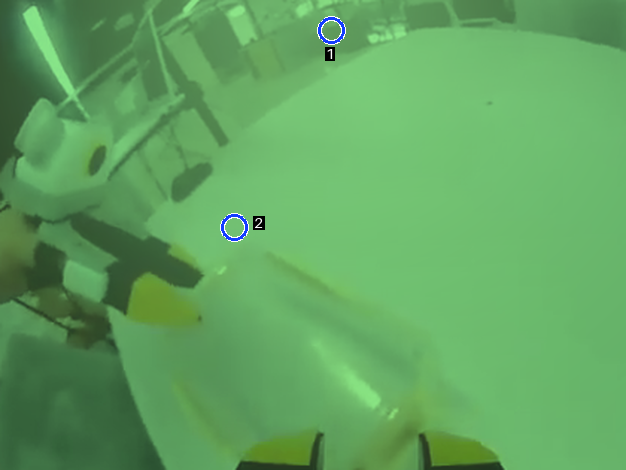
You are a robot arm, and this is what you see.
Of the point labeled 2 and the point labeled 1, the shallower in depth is the point labeled 2.
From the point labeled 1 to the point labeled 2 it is 508.2 centimeters.
